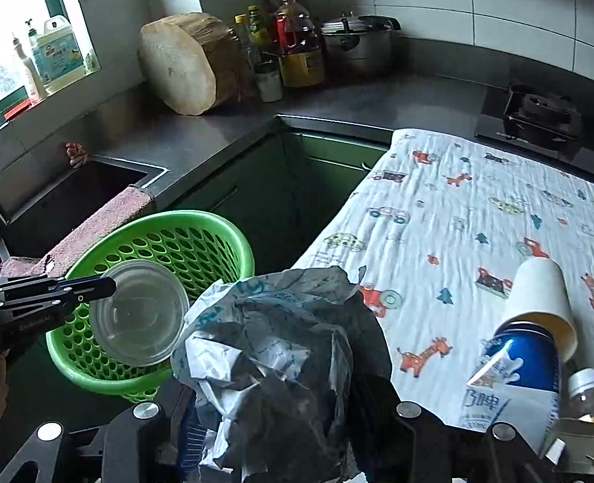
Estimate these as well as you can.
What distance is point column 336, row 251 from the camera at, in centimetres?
~35.8 centimetres
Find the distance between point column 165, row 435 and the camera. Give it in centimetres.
~6.8 centimetres
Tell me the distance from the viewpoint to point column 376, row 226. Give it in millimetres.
~379 millimetres
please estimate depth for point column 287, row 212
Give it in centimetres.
~88.2 centimetres
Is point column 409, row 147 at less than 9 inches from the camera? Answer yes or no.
no
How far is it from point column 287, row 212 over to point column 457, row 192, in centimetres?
~53.0 centimetres
